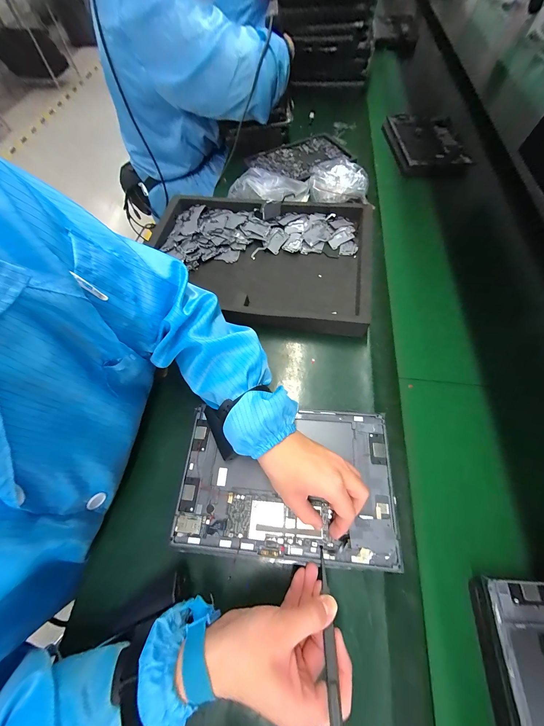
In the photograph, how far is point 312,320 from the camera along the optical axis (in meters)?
0.392

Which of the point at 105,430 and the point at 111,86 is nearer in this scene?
the point at 105,430

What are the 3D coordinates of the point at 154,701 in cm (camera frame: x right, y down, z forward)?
(-8.7, 25.1, 18.3)

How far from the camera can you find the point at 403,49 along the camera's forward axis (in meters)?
0.887

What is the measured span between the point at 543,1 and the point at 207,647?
8.613ft

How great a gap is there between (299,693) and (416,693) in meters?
0.139

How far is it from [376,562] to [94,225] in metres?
0.448

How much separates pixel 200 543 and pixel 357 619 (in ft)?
0.625

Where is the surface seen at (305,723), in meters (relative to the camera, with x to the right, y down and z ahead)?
(0.025, 0.272, 0.186)

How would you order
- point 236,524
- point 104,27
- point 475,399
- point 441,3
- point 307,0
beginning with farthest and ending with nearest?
point 441,3, point 307,0, point 104,27, point 475,399, point 236,524

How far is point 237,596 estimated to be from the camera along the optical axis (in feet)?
0.915

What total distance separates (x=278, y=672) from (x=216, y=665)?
0.164 ft

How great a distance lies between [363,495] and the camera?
0.260 meters

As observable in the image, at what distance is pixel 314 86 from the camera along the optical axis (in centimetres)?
76.6

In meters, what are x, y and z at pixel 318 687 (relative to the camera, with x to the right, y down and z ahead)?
(0.038, 0.266, 0.202)

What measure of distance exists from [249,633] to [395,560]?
0.160 metres

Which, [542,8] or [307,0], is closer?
[307,0]

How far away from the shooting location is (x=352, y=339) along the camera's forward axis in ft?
1.355

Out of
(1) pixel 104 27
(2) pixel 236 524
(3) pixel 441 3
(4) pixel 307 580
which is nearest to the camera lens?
(4) pixel 307 580

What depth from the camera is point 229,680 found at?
0.197 m

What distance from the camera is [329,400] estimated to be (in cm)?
37.3

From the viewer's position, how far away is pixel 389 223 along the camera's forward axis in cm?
63.1

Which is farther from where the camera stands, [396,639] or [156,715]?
[396,639]
